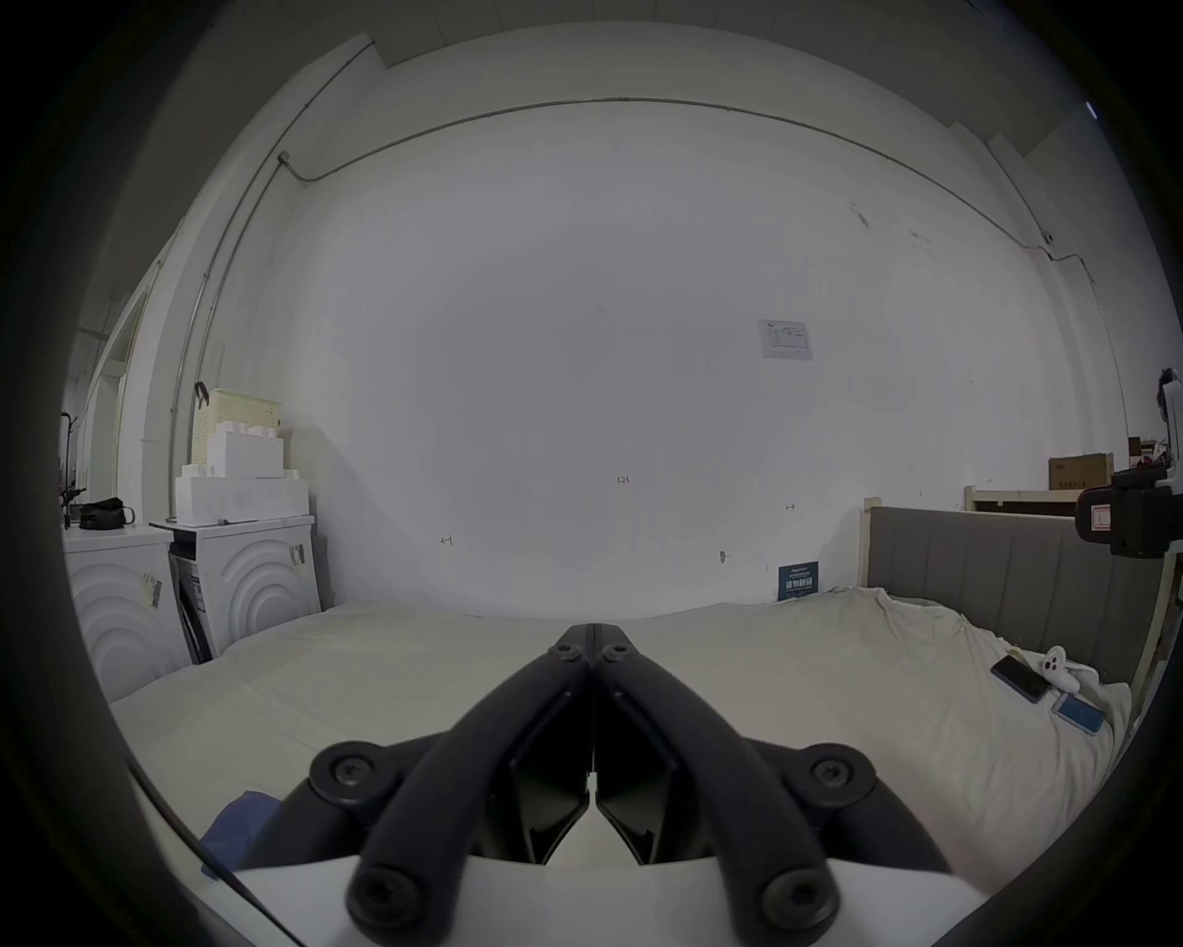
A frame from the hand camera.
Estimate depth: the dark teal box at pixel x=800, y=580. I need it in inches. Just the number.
43.7

